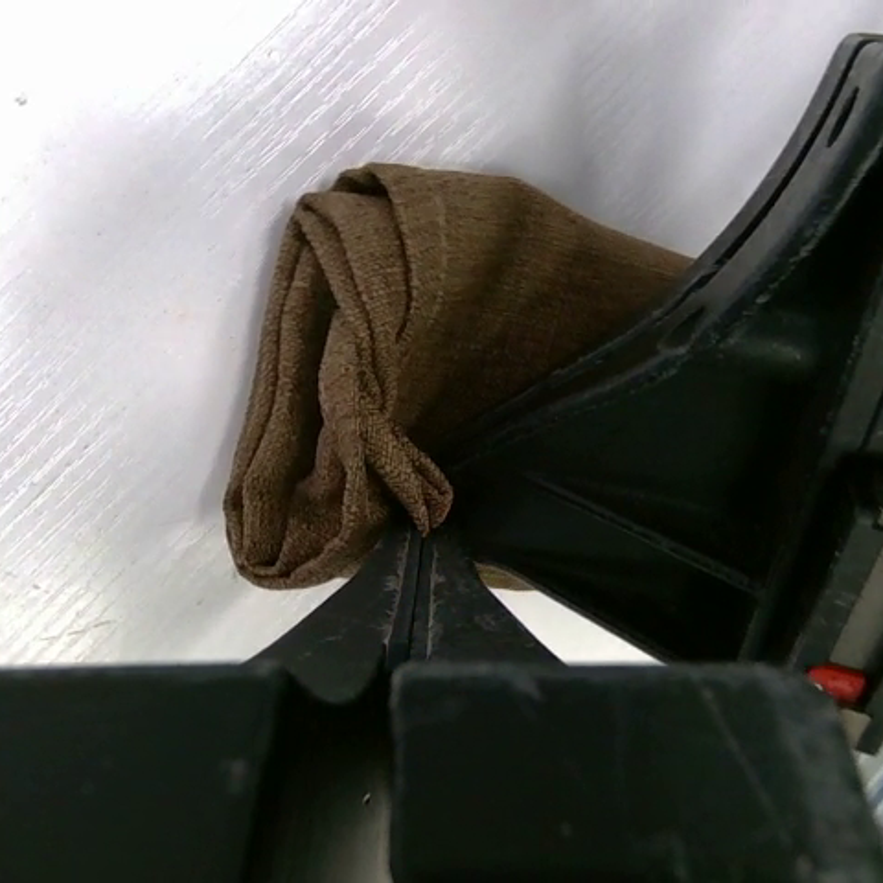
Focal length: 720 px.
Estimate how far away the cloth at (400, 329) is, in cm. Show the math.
Real span ≈ 9.2 cm
Opposite edges: (224, 506), (539, 191)
Span in pixels = √((539 − 224)² + (506 − 191)²) = 445 px
Depth = focal length × real span ÷ span in pixels = 720 × 9.2 ÷ 445 = 14.9 cm
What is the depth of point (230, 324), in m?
0.142
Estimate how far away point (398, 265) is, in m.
0.135
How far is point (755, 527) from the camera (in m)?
0.122
